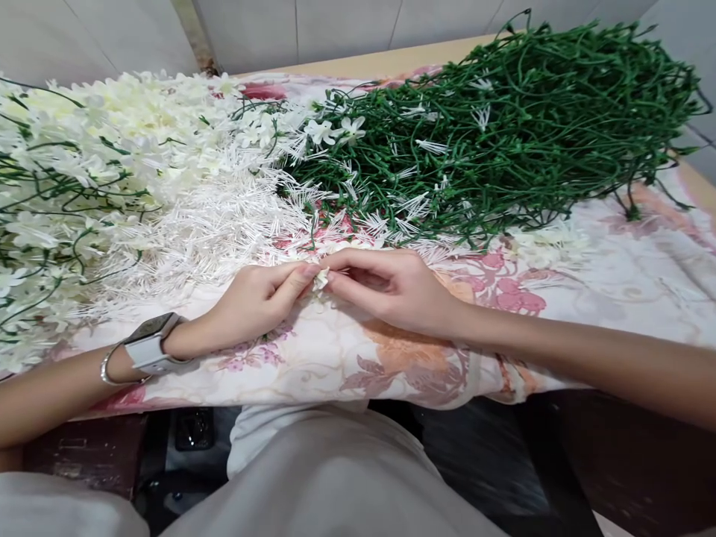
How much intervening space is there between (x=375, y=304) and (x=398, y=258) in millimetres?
42

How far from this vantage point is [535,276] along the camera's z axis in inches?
10.62

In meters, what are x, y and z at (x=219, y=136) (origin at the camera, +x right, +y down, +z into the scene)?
(-0.143, -0.186, 0.216)

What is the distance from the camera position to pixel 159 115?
230mm

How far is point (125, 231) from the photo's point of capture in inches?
5.73

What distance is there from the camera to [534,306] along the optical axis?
0.846 feet

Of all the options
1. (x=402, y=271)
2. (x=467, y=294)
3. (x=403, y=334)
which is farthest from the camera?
(x=467, y=294)

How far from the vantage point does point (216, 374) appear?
17.4 centimetres

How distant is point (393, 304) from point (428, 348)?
8.5 cm

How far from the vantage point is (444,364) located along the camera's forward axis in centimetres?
21.8

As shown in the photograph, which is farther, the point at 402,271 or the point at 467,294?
the point at 467,294

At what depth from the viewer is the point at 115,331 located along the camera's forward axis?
0.545 feet

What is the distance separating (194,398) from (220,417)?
43.6cm

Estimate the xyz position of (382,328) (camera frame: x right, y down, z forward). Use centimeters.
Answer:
(1.8, 6.9, 22.0)

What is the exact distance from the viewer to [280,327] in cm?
20.1

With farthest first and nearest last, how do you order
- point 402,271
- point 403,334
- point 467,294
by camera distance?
point 467,294, point 403,334, point 402,271

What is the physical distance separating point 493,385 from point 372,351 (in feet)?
0.310

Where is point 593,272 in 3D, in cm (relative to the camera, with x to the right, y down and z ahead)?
(19.5, 0.5, 28.2)

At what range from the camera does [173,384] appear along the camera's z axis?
16.3 cm

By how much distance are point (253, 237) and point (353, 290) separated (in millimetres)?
120

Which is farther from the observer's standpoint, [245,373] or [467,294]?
[467,294]

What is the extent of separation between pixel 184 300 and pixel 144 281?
4.6cm
